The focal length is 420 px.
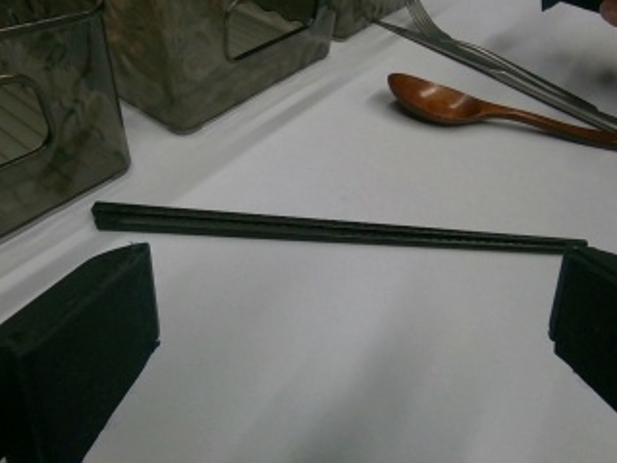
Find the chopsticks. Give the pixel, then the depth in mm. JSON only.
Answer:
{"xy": [332, 230], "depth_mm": 199}

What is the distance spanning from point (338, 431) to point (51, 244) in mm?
139

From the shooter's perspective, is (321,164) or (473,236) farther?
(321,164)

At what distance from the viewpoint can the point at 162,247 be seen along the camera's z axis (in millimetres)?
183

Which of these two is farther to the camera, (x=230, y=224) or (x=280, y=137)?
(x=280, y=137)

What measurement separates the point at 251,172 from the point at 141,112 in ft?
0.254

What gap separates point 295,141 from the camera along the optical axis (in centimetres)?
24.4

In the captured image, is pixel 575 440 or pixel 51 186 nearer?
pixel 575 440

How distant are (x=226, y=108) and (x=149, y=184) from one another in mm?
70

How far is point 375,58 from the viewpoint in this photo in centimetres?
32.5

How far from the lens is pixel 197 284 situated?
17.4cm

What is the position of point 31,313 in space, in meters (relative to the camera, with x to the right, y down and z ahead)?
(-0.041, 0.012, 0.062)

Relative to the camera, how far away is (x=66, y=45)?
15.4 cm

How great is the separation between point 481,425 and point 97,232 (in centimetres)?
17.3

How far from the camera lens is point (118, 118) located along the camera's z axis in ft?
0.625

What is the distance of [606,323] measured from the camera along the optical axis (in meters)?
0.072

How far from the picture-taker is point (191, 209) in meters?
0.197

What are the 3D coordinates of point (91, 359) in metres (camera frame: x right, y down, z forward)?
(-0.034, 0.020, 0.067)
